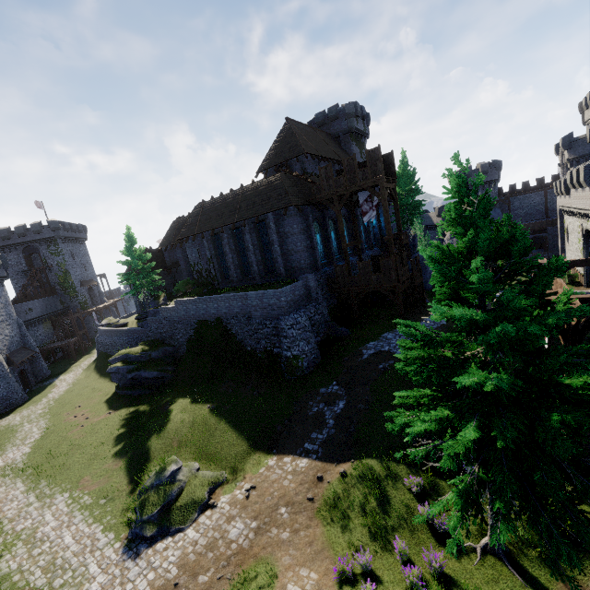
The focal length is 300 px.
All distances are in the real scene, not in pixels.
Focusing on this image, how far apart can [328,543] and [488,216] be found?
1184 centimetres

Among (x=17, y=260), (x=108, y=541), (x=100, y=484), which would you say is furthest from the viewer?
(x=17, y=260)

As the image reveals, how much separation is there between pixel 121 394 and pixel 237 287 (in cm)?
1613

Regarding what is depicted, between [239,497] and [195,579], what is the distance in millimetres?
3279

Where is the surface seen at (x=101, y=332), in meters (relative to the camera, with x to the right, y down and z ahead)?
(-26.78, 5.18, 40.91)

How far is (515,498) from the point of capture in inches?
236

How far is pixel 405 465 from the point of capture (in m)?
12.2

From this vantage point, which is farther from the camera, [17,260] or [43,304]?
[17,260]

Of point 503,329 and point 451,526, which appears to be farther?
point 451,526

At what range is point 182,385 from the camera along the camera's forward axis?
84.8ft

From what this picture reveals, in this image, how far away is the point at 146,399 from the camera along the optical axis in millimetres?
26562

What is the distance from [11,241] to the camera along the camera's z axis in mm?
52375

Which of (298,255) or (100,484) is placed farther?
(298,255)

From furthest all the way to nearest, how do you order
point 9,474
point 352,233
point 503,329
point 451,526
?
point 352,233, point 9,474, point 451,526, point 503,329

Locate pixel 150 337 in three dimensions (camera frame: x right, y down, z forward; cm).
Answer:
(-1593, 473, 3256)

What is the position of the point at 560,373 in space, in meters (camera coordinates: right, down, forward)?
(16.04, 4.76, 17.80)

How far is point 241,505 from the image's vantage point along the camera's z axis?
13.2 m

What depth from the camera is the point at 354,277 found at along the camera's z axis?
24.8 meters

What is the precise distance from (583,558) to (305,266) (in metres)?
20.9

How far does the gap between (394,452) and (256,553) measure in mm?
6647

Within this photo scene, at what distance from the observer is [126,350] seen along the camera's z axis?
30500 mm

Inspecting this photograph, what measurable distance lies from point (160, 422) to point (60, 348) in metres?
42.4

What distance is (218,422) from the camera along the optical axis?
1875 centimetres
